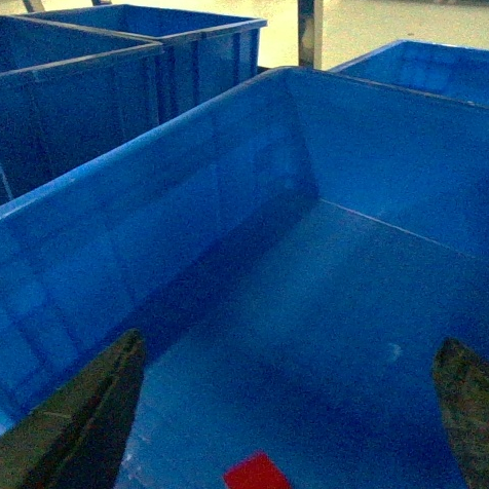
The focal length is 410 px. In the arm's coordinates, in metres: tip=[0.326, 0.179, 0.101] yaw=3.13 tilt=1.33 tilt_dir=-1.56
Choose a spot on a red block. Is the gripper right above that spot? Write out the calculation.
Red block: at (255, 474)
Spot straight below the gripper: below the image
Gap right in the image: about -0.032 m
Gap up in the image: about 0.045 m
Image right, in the arm's axes = (cos(yaw), sin(yaw)) = (cos(3.13), sin(3.13)) = (-1.000, 0.012)
Image up, in the arm's axes = (-sin(yaw), cos(yaw)) = (-0.012, -1.000)
Move = gap right * image right + gap up * image up = -0.032 * (-1.000, 0.012) + 0.045 * (-0.012, -1.000) = (0.031, -0.045) m
Target = tip + move = (0.326, 0.179) + (0.031, -0.045) = (0.357, 0.134) m
Length of the move = sqrt(0.031^2 + (-0.045)^2) = 0.055 m
Lined up (within 0.02 m)? 0.055 >= 0.02, so no
